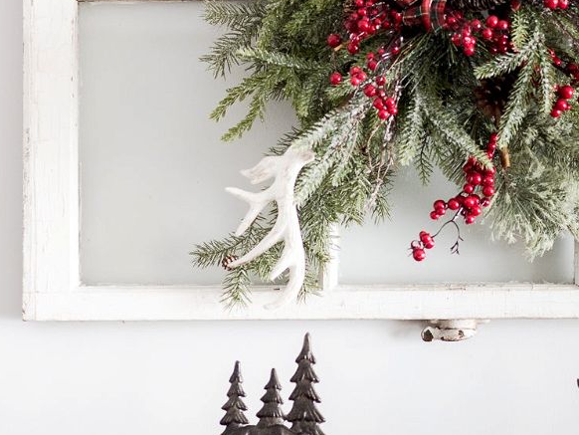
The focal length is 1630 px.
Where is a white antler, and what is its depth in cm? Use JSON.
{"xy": [285, 217], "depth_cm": 167.1}
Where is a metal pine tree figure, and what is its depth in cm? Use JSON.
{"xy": [305, 404], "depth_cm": 167.7}
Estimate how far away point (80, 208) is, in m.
1.86
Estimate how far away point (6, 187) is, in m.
1.87
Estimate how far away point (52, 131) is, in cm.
182.2
